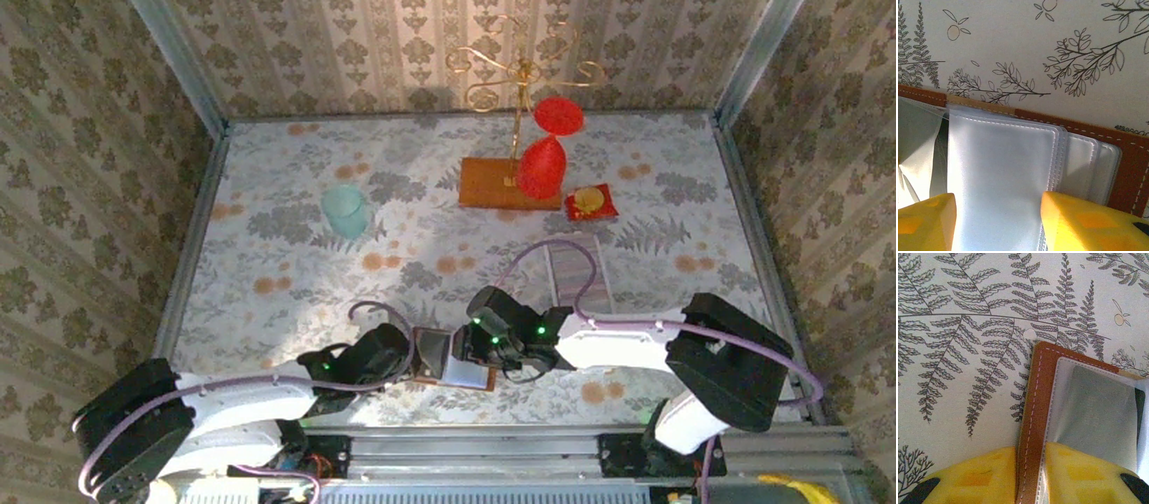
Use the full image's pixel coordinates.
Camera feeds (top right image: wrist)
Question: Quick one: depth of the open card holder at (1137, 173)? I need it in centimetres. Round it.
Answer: 8 centimetres.

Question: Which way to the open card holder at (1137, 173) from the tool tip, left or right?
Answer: Right.

